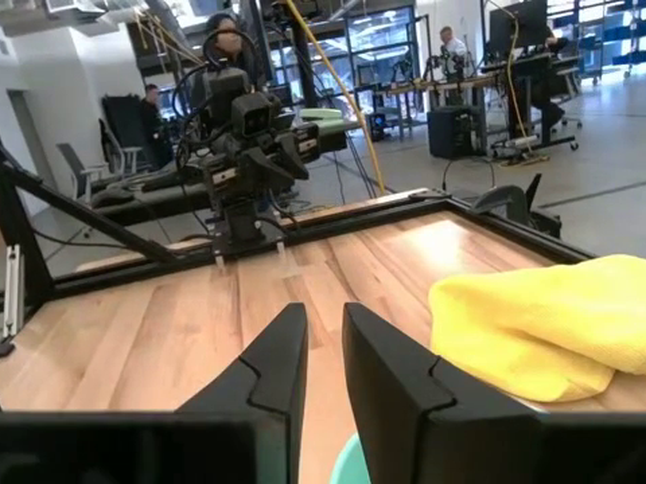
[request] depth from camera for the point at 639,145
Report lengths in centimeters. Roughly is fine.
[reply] 490 cm
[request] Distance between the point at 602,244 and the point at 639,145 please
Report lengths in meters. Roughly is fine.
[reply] 2.69 m
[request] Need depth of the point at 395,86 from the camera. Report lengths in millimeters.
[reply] 5303 mm
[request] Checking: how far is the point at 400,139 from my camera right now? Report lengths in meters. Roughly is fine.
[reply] 5.75 m
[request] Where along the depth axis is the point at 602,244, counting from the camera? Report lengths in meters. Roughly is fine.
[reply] 2.97 m
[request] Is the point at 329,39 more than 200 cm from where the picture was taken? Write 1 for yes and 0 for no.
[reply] 1
